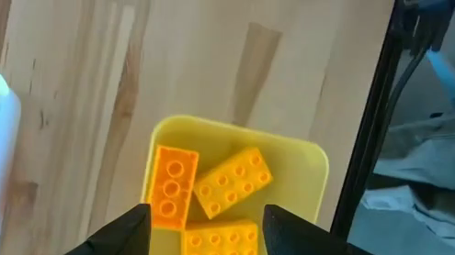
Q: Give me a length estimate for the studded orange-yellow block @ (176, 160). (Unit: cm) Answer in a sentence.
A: That's around 6.3 cm.
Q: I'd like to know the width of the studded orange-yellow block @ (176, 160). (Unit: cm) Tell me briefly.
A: About 3.0 cm across.
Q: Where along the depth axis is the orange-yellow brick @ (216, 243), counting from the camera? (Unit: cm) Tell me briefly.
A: 24.7 cm or so.
